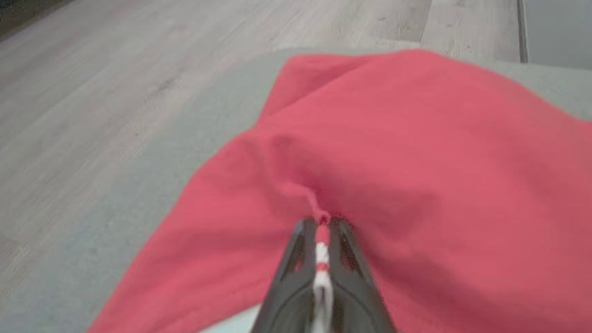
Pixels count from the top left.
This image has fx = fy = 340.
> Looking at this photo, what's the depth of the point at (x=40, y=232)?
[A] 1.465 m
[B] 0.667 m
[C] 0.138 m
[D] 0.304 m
B
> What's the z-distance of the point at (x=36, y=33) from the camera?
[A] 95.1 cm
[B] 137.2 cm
B
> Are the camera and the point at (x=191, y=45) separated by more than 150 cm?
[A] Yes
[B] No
B
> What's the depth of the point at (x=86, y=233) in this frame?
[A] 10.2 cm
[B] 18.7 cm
B
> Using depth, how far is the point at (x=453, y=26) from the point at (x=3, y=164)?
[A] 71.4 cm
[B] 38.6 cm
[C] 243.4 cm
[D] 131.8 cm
D
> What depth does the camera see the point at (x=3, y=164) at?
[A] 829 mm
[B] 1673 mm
A
